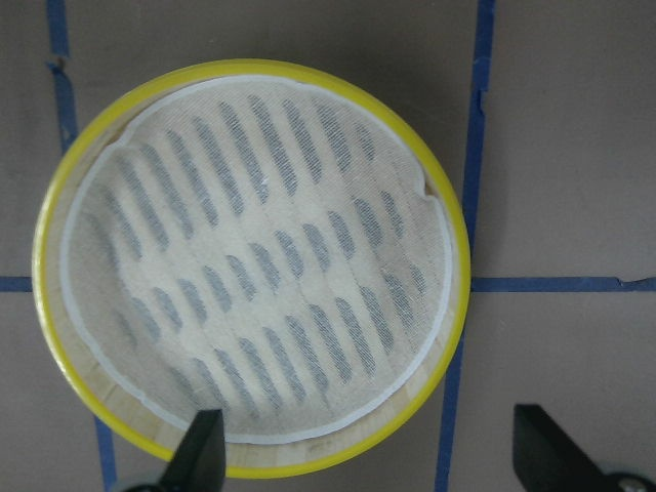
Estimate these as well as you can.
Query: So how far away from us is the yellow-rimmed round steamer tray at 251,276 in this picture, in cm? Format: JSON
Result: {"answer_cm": 28.2}
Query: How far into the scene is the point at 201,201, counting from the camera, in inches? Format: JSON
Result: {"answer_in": 10.5}
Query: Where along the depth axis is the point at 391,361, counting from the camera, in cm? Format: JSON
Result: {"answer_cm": 29.0}
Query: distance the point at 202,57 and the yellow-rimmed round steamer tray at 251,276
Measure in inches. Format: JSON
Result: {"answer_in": 5.0}
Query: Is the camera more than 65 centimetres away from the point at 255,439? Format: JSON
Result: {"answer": false}
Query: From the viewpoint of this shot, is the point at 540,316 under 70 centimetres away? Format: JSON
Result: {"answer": true}
